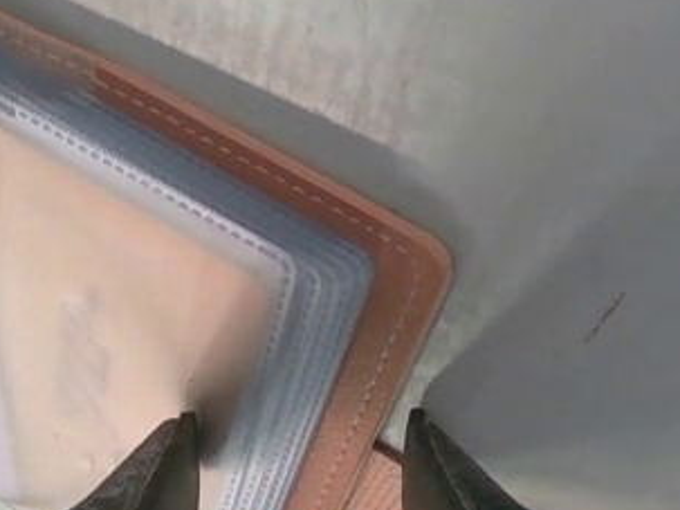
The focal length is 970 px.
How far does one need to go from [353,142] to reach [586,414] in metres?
0.05

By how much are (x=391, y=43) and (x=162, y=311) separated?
0.05m

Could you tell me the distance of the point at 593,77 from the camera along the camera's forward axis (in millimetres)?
112

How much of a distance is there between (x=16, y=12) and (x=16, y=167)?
2.4 centimetres

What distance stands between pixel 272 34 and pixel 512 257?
4.2 cm

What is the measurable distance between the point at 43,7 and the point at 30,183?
0.03m

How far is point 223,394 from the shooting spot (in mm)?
141

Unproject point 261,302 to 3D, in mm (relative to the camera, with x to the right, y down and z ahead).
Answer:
(-11, 6, 130)

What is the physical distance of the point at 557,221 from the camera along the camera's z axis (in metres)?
0.12

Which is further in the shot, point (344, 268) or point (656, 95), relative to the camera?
point (344, 268)

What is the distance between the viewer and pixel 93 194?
13.5cm

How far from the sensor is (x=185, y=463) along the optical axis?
125 millimetres

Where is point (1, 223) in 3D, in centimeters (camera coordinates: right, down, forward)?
(-5.1, -0.5, 14.5)

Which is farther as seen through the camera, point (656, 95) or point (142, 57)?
point (142, 57)

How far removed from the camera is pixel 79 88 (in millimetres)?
143

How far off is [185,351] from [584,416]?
0.06 meters

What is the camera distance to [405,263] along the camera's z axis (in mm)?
133

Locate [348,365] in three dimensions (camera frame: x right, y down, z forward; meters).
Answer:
(0.001, 0.016, 0.142)

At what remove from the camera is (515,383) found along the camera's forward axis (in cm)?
13.7

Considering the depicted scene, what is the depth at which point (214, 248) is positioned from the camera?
0.426 ft

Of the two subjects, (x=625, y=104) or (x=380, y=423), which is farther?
(x=380, y=423)
